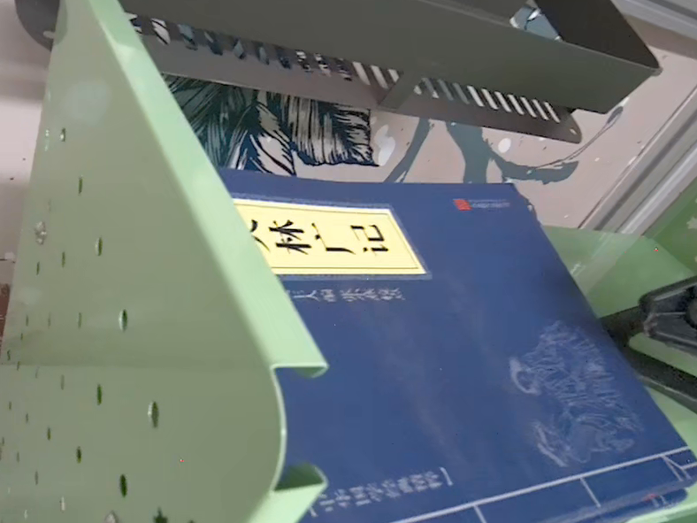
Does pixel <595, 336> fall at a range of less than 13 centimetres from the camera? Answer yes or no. no
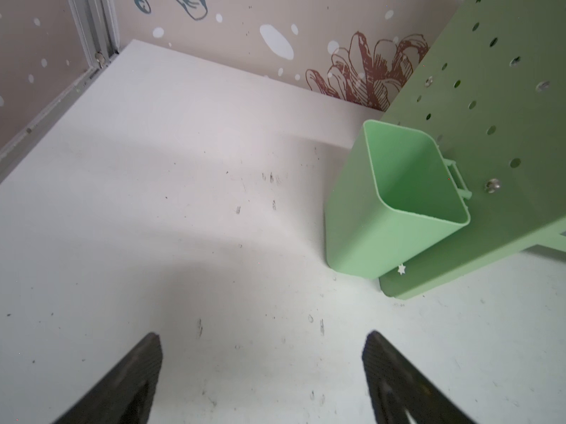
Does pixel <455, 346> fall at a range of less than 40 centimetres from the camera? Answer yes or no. yes
